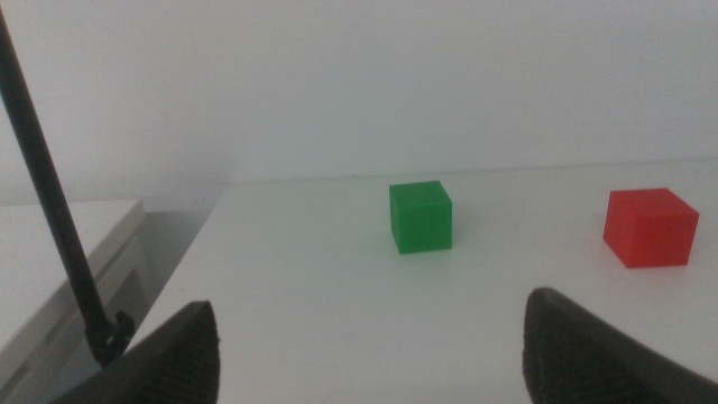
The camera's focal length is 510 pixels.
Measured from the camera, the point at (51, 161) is 402 mm away.
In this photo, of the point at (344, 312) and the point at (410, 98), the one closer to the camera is the point at (344, 312).
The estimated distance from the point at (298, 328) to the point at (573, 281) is 228 mm.
